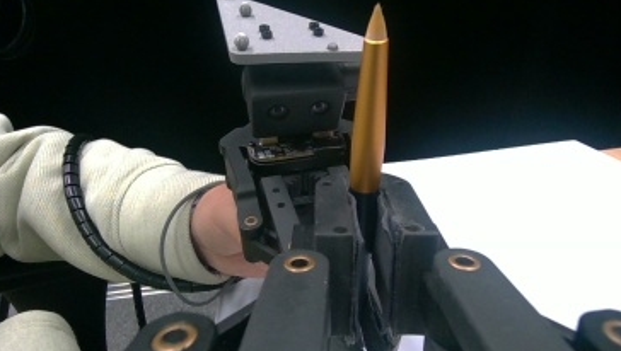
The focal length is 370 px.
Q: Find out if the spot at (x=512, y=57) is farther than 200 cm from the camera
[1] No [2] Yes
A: [1] No
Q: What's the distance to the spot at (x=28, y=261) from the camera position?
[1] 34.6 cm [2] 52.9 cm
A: [1] 34.6 cm
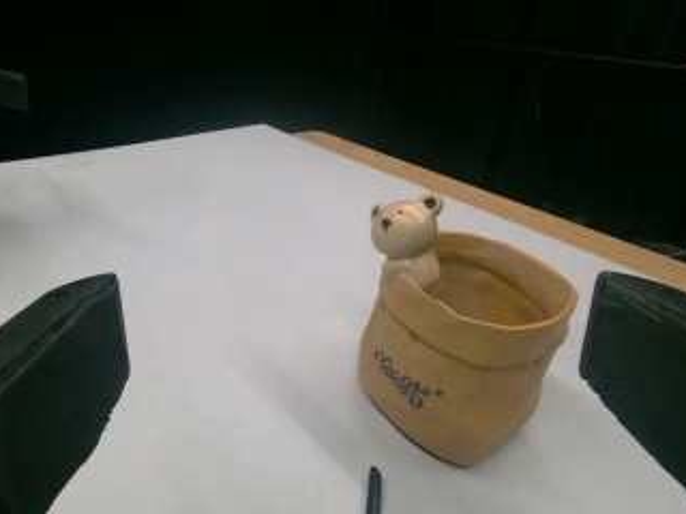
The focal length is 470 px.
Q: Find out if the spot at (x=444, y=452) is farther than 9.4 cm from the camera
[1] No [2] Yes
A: [2] Yes
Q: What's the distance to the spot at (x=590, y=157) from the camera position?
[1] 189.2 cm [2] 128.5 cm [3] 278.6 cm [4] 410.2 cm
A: [1] 189.2 cm
